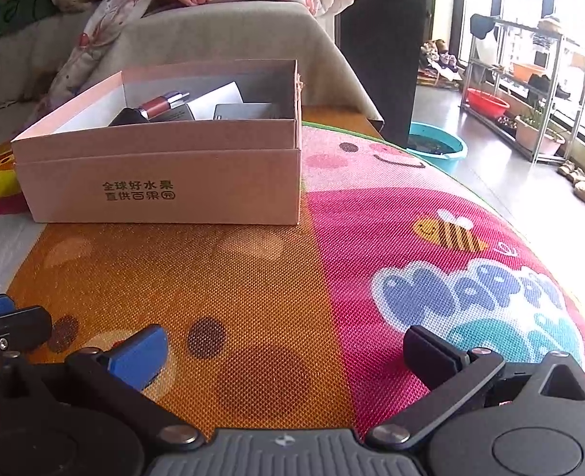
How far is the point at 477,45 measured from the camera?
2030mm

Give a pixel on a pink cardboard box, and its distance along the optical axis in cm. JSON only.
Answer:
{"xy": [164, 188], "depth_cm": 20.3}

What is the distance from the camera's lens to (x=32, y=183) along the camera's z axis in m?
0.20

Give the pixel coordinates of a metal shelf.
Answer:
[521,91]

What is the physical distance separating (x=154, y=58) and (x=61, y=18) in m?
0.80

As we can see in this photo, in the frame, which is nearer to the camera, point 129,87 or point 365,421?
point 365,421

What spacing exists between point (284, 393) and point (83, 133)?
178mm

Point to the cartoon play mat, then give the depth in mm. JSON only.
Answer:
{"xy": [232, 285], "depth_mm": 180}

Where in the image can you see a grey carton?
(241, 111)

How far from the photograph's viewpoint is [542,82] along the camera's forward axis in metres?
1.48

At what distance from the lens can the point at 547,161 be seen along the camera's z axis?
5.391 ft

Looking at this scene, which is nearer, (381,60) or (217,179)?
(217,179)

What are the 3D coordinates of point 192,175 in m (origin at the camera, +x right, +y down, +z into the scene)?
(-0.057, -0.036, 0.198)

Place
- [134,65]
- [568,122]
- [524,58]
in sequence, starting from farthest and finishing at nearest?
[524,58] → [568,122] → [134,65]

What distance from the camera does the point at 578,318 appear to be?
172mm

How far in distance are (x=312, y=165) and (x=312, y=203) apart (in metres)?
0.06

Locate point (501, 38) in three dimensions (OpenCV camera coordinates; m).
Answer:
(1.455, -1.382, 1.902)

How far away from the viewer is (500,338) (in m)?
0.15

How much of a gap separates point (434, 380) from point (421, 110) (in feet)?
7.84

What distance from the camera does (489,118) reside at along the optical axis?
2103 mm

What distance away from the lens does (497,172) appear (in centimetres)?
152.7

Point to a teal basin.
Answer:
(439, 149)
